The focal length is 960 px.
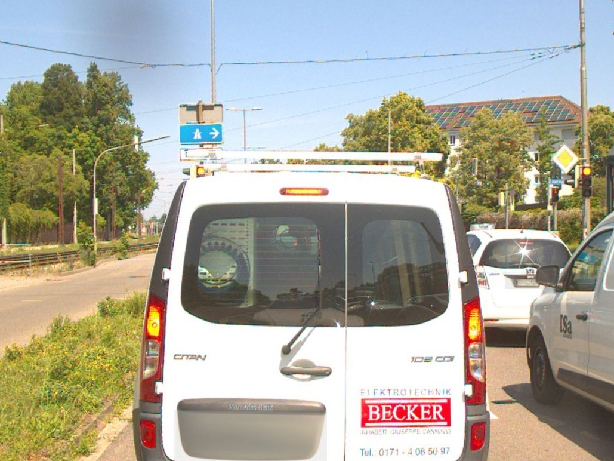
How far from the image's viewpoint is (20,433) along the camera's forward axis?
6227 millimetres

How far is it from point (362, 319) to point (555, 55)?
3982 centimetres

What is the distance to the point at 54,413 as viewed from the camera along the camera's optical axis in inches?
268

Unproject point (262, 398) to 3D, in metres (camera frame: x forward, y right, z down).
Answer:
(4.41, -0.20, 0.73)

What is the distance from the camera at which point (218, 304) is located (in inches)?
185

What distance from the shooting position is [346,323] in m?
4.51

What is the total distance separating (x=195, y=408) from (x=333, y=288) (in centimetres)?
81

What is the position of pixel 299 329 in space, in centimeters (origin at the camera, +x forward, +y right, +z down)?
(443, -3, 43)

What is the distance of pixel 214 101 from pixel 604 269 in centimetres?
2209

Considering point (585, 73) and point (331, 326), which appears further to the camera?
point (585, 73)

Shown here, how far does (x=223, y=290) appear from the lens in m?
4.85

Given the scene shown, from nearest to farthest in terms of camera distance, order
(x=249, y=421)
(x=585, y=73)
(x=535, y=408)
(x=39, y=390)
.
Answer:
(x=249, y=421), (x=39, y=390), (x=535, y=408), (x=585, y=73)

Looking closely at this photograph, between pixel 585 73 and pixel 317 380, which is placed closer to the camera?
pixel 317 380

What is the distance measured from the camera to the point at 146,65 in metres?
29.1

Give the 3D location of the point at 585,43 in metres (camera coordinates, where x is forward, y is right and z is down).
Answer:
(40.62, 11.75, -7.50)

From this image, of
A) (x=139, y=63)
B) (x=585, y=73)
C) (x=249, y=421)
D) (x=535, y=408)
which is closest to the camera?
(x=249, y=421)

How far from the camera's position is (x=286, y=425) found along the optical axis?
4.28m

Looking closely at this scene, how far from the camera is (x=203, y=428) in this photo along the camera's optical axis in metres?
4.28

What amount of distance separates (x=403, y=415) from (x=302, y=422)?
463 mm

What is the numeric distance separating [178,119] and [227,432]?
878 inches

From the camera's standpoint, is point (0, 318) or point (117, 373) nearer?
point (117, 373)

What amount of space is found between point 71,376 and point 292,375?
4.27 m

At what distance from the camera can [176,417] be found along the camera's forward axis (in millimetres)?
4424
